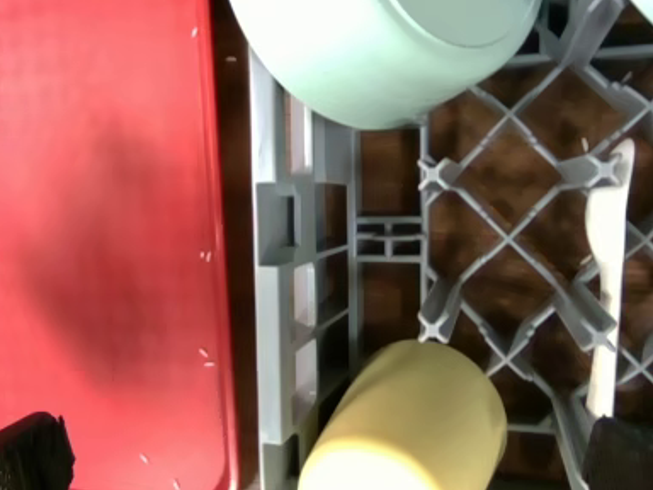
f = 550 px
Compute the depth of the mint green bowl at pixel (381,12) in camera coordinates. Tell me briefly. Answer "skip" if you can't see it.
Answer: I'd estimate 15.5 centimeters.
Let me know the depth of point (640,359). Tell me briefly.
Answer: Somewhere near 23.0 centimeters.
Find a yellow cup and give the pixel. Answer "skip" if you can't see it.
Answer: (407,448)
